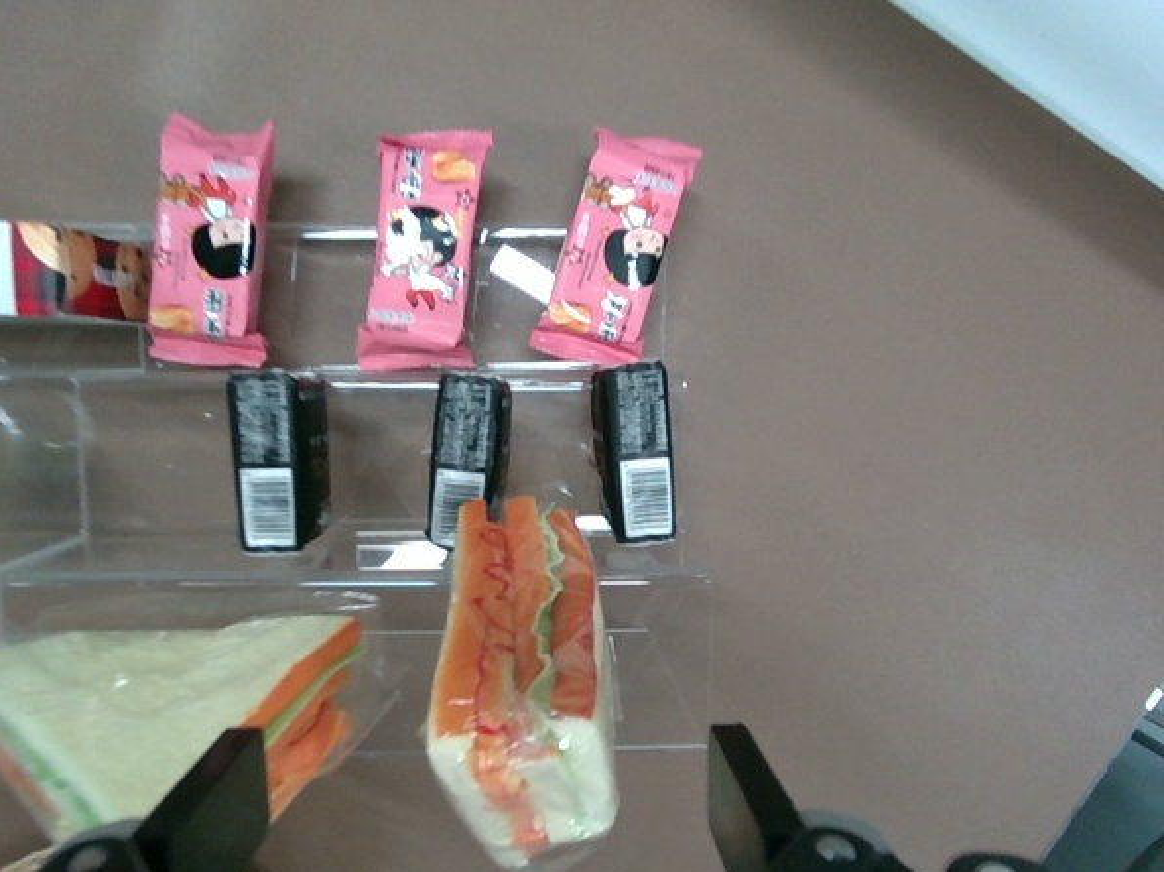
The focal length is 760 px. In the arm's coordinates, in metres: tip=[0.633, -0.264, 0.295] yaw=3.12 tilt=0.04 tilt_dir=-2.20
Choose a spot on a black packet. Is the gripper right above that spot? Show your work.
Black packet: at (278, 408)
Spot straight below the gripper: (505, 623)
Error right in the image ≈ -0.091 m
Error up in the image ≈ 0.067 m
Image right, in the arm's axes = (cos(yaw), sin(yaw)) = (cos(3.12), sin(3.12)) = (-1.000, 0.022)
Image up, in the arm's axes = (-sin(yaw), cos(yaw)) = (-0.022, -1.000)
Move = error right · image right + error up · image up = -0.091 · (-1.000, 0.022) + 0.067 · (-0.022, -1.000) = (0.090, -0.069) m
New position = tip + move = (0.633, -0.264) + (0.090, -0.069) = (0.723, -0.333) m
Distance to move = √(0.090² + (-0.069)²) = 0.113 m
Lined up (within 0.02 m)? 0.113 ≥ 0.02, so no
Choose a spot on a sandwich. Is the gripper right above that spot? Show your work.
Sandwich: at (522, 689)
Spot straight below the gripper: (505, 623)
Error right in the image ≈ 0.004 m
Error up in the image ≈ -0.012 m
Image right, in the arm's axes = (cos(yaw), sin(yaw)) = (cos(3.12), sin(3.12)) = (-1.000, 0.022)
Image up, in the arm's axes = (-sin(yaw), cos(yaw)) = (-0.022, -1.000)
Move = error right · image right + error up · image up = 0.004 · (-1.000, 0.022) + (-0.012) · (-0.022, -1.000) = (-0.004, 0.012) m
New position = tip + move = (0.633, -0.264) + (-0.004, 0.012) = (0.629, -0.252) m
Distance to move = √((-0.004)² + 0.012²) = 0.013 m
Lined up (within 0.02 m)? 0.013 < 0.02, so yes
